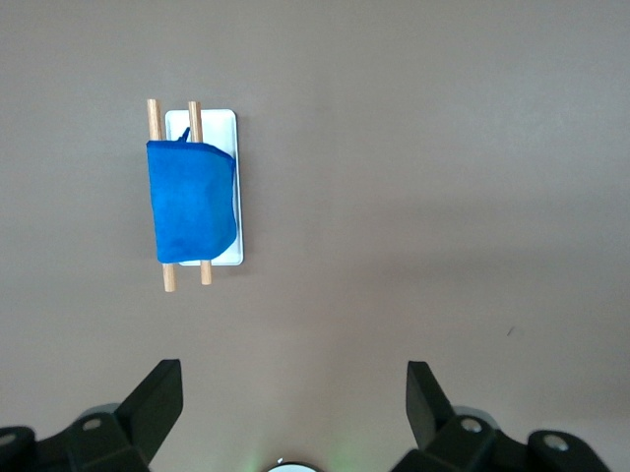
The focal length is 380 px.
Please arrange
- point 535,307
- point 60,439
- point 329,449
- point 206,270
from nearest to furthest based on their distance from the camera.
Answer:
1. point 60,439
2. point 206,270
3. point 535,307
4. point 329,449

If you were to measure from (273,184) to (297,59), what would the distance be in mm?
189

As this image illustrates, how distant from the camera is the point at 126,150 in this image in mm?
591

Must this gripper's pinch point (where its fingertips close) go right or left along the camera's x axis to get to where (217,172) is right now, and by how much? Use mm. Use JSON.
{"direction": "left", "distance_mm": 125}

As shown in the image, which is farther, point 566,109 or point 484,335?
point 484,335

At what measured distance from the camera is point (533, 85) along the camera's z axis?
56.8 centimetres

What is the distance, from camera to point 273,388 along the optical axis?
2.181ft

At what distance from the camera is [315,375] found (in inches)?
25.96

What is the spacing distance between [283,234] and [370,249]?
0.14 m

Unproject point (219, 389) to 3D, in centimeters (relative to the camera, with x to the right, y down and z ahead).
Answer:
(-17.4, 26.3, 66.6)

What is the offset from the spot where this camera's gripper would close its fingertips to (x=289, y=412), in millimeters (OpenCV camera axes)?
(-40, 243, 509)

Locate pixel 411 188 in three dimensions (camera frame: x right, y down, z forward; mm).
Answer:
(147, -81, 598)

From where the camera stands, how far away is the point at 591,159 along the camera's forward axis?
58.7 centimetres

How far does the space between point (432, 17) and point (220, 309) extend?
559 mm

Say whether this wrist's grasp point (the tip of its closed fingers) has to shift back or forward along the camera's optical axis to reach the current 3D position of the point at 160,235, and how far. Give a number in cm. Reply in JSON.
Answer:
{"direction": "forward", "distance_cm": 31.0}

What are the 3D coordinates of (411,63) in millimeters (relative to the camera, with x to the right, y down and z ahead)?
(139, -263, 564)

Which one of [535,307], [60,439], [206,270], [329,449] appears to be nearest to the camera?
[60,439]

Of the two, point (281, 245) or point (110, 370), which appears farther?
point (110, 370)

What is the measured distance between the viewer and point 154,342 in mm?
651

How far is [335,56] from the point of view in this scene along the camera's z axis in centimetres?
56.3

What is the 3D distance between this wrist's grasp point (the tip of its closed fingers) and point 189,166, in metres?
0.38

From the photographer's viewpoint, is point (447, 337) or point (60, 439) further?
point (447, 337)

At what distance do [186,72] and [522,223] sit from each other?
1.877ft

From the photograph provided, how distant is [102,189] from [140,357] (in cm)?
29.1

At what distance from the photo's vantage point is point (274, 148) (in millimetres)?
589

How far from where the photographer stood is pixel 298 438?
68.3cm

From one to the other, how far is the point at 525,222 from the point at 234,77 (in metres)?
0.51
